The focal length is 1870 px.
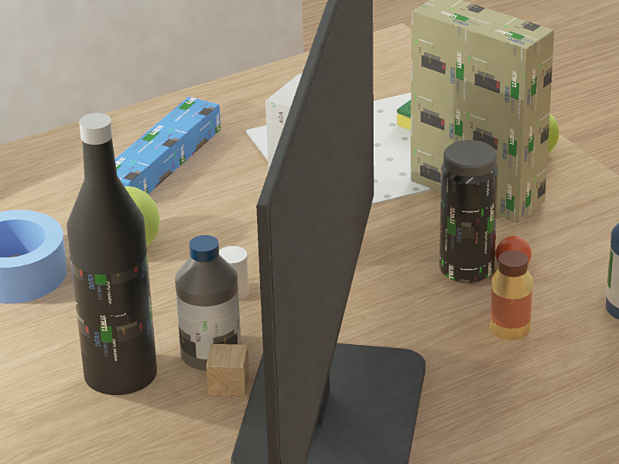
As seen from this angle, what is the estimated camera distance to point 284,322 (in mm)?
1505

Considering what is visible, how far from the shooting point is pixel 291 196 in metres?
1.494

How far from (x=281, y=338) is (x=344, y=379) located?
16.35 inches

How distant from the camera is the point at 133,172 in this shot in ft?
7.192

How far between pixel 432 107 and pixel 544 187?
0.161 meters

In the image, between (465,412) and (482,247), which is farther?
(482,247)

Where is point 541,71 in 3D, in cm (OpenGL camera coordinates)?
(25.6, 17.7, -206.4)

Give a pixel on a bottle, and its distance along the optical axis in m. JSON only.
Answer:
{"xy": [110, 271], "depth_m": 1.820}

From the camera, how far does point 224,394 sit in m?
1.898

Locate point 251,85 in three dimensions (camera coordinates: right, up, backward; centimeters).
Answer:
(-7.6, 19.1, -243.6)

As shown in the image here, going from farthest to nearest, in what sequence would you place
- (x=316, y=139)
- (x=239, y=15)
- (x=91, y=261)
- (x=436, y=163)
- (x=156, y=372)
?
1. (x=239, y=15)
2. (x=436, y=163)
3. (x=156, y=372)
4. (x=91, y=261)
5. (x=316, y=139)

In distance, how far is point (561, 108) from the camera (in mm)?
3705

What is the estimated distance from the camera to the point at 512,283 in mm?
1930

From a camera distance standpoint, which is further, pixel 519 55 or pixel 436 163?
pixel 436 163

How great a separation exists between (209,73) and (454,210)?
89.9 cm

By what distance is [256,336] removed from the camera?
198.1 cm

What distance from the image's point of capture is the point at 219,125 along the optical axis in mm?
2336

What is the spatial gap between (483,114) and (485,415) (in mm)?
397
